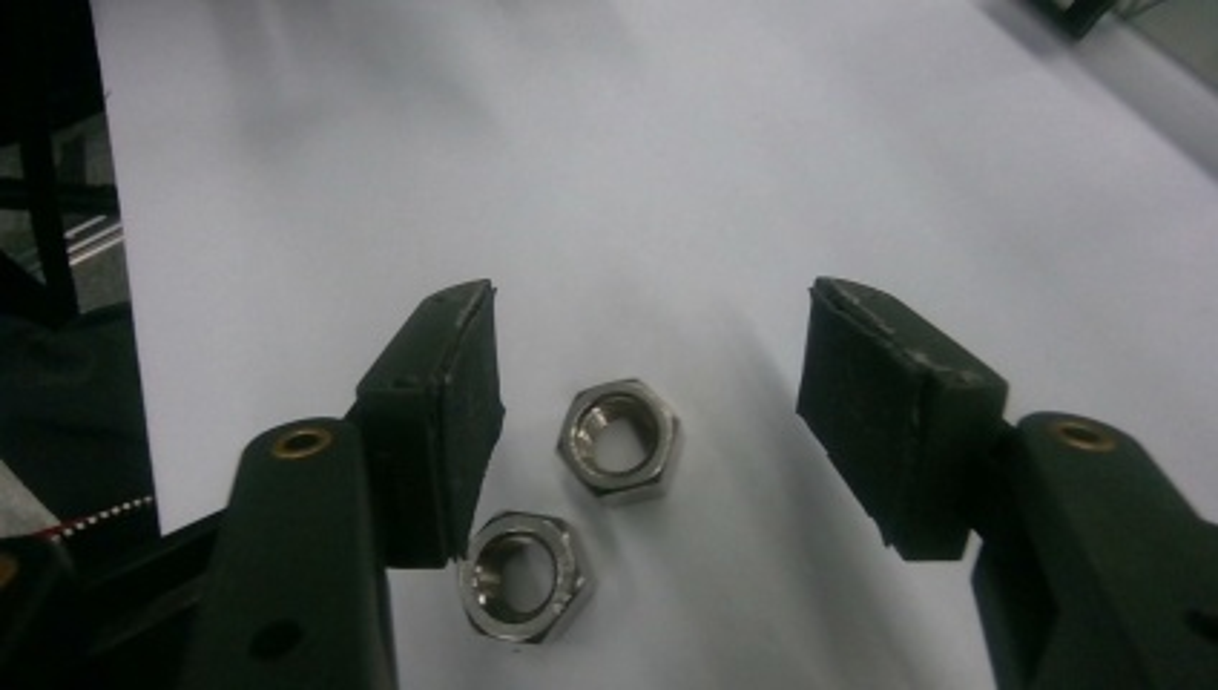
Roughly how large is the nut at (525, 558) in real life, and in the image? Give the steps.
Actual span ≈ 2.0 cm
Edge pixels: (525, 513), (525, 642)
Span in the image = 642 - 513 = 129 px
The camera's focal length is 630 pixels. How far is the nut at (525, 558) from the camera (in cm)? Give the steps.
Depth = focal length · actual span / span in the image = 630 · 2.0 / 129 = 9.8 cm
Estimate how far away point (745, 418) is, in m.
0.122
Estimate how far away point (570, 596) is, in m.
0.103
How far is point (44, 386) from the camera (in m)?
0.180
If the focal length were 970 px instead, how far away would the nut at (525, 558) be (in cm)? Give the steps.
Depth = focal length · actual span / span in the image = 970 · 2.0 / 129 = 15.0 cm
